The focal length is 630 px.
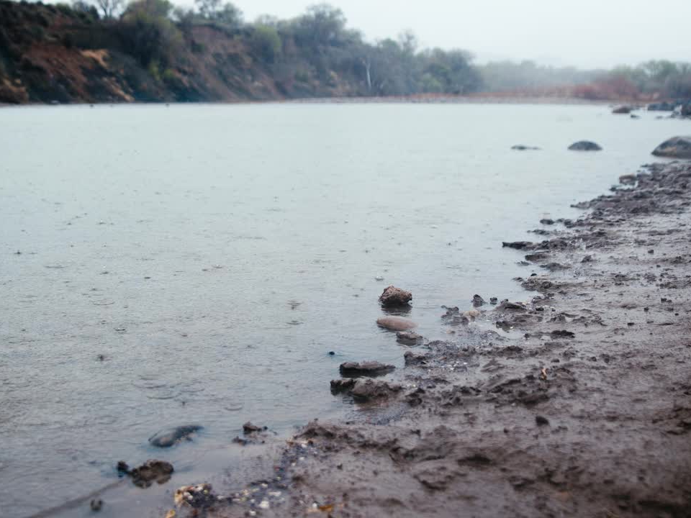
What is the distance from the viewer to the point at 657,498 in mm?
2574

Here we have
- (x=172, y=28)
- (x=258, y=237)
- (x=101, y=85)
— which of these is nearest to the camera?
(x=258, y=237)

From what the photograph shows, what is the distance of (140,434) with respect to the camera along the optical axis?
3256 millimetres

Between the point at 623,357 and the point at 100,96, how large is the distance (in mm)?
57958

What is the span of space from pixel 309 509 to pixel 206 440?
2.76 feet

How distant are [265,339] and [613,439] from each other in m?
2.47

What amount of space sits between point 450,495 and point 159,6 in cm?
7983

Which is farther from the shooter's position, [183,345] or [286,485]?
[183,345]

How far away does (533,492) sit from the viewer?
269 cm

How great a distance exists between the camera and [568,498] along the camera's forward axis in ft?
8.64

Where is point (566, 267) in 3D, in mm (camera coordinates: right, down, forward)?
(2202, 91, 6463)

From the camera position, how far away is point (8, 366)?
401 centimetres

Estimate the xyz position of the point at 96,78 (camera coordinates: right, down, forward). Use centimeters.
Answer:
(-2227, -1614, 5546)

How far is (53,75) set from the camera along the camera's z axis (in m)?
50.7

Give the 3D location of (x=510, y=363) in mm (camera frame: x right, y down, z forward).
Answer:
(1039, 662, 4067)

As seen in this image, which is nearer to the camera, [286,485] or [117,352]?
[286,485]

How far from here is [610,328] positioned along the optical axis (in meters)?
4.62

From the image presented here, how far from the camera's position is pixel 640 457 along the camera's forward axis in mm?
2871

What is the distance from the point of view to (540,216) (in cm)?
959

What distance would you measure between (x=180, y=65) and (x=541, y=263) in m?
68.3

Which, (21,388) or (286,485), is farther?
(21,388)

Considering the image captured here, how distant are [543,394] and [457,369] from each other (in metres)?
0.64

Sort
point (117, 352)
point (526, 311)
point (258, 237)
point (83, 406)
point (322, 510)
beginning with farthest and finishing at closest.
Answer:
point (258, 237) > point (526, 311) > point (117, 352) > point (83, 406) > point (322, 510)
